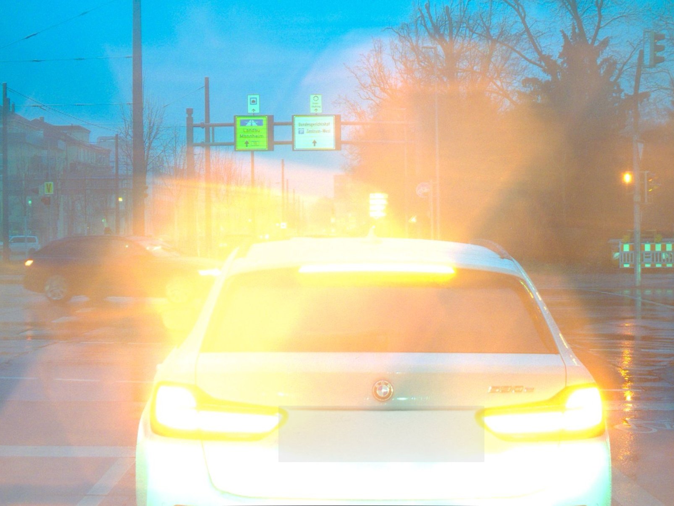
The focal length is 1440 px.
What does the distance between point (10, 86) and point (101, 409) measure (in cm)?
4508

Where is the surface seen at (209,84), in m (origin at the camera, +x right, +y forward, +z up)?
(-6.10, 68.87, 8.00)

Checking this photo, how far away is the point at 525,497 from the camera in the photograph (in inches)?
193

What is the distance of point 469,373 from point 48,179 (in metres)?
45.1

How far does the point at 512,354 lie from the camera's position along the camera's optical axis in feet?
16.3

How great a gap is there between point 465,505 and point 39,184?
4514cm

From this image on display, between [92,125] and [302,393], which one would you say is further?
[92,125]

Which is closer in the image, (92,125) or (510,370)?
(510,370)

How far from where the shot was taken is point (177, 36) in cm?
6845

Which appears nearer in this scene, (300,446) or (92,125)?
(300,446)

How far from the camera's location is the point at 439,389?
4896mm

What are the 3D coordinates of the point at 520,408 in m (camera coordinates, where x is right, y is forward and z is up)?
(0.62, 4.90, -0.52)

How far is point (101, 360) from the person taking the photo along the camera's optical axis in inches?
193

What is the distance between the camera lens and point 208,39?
68.6 m

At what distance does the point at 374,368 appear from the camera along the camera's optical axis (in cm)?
493

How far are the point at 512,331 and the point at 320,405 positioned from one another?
27.7 inches

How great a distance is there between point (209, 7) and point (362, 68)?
308 inches

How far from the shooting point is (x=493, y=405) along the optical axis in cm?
491

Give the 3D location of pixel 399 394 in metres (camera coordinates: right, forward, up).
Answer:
(0.21, 4.90, -0.48)

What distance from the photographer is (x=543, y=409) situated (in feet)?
16.2

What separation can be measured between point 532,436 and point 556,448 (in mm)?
96
